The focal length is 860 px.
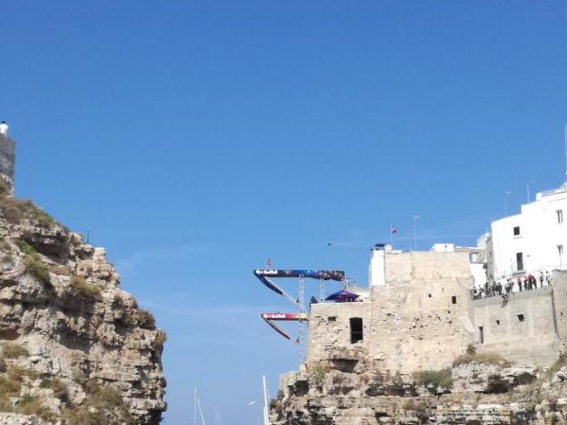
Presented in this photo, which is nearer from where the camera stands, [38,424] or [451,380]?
[38,424]

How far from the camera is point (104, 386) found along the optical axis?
29190 mm

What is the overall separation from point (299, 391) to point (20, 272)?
115ft

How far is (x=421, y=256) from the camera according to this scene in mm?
63049

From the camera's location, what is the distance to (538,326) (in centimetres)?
5597

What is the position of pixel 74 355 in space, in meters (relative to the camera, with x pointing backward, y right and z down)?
(-29.32, -7.12, 4.88)

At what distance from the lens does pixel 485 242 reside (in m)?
77.5

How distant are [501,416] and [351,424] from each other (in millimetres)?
10394

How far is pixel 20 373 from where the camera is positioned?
25.9 metres

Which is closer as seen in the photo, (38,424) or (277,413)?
(38,424)

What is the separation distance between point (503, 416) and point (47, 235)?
101 ft

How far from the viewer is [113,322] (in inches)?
1254

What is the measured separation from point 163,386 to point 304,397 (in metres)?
26.7

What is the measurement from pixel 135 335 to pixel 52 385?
667 centimetres

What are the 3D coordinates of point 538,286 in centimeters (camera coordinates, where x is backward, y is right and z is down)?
(-5811, 1715, 500)

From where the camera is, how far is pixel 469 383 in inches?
2145

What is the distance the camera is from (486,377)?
2126 inches

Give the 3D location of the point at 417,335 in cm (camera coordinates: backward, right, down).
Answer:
(-6084, 950, 872)

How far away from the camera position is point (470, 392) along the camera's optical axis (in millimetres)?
54192

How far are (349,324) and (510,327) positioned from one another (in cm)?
1156
